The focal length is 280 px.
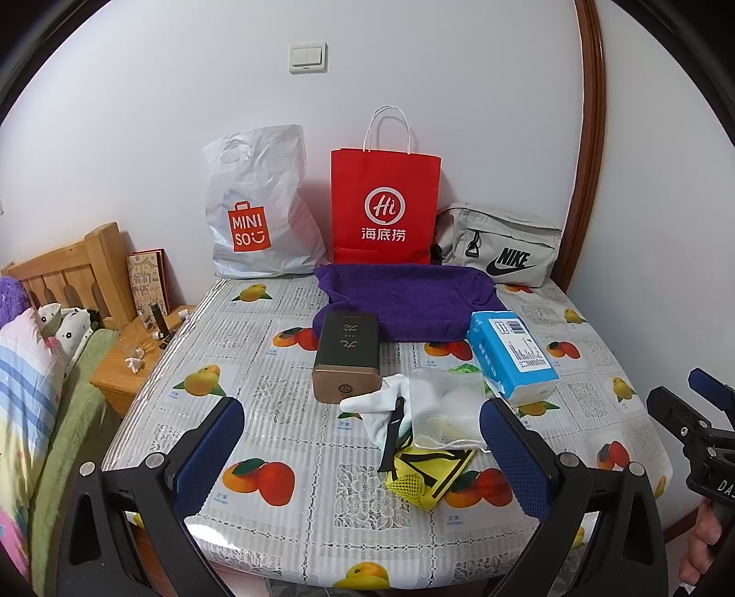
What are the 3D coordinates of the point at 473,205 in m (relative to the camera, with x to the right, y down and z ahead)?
(0.253, -0.259, 0.574)

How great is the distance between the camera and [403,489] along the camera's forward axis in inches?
9.79

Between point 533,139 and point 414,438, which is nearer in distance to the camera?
point 414,438

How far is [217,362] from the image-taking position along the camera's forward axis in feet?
1.293

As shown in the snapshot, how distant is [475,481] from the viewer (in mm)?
267

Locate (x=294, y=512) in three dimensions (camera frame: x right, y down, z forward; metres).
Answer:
(-0.070, 0.198, 0.234)

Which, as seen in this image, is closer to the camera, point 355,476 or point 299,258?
point 355,476

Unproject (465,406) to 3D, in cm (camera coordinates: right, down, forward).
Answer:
(11.2, 9.6, 28.6)

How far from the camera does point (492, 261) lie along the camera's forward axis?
606mm

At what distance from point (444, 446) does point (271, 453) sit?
0.629 feet

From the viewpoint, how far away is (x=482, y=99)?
1.660 feet

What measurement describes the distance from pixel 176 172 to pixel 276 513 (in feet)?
2.704

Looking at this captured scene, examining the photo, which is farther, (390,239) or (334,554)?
(390,239)

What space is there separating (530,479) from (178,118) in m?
0.911

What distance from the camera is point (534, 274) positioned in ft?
2.043

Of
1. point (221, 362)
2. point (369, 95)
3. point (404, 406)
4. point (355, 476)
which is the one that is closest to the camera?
point (355, 476)

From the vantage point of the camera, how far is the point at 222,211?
496mm

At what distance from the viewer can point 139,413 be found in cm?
29.4

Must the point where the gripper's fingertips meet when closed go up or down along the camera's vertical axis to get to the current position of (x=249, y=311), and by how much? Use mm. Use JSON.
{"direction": "up", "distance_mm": 49}

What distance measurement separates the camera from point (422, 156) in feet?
1.642

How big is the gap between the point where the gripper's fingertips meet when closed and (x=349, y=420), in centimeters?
22.4

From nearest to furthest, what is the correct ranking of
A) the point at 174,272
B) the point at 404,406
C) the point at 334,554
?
the point at 334,554 → the point at 404,406 → the point at 174,272

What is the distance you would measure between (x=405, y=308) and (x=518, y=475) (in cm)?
46.2

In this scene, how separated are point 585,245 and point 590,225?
69 mm

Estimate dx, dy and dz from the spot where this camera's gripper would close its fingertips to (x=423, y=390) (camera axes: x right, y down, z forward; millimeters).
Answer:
(69, 46, 178)

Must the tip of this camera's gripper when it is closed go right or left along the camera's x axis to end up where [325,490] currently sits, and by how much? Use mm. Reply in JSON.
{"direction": "left", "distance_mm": 40}

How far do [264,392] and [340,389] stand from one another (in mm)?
109
